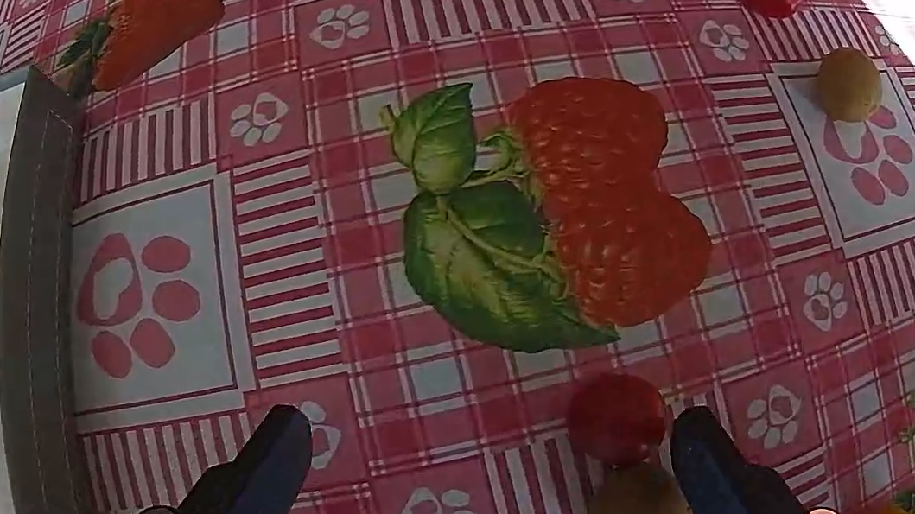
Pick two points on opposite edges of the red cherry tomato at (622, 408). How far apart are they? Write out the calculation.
True size: about 2.2 cm
Endpoints: (598, 460), (638, 376)
Size in pixels = sqrt((638 - 598)^2 + (460 - 376)^2) = 93 px
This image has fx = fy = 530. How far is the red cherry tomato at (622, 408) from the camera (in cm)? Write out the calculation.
Distance from the camera = focal length * true size / size in pixels = 530 * 2.2 / 93 = 12.5 cm
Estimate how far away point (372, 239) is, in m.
0.139
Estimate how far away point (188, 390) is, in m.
0.127
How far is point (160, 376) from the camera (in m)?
0.127
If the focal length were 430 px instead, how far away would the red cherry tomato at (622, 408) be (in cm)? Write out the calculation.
Distance from the camera = focal length * true size / size in pixels = 430 * 2.2 / 93 = 10.2 cm
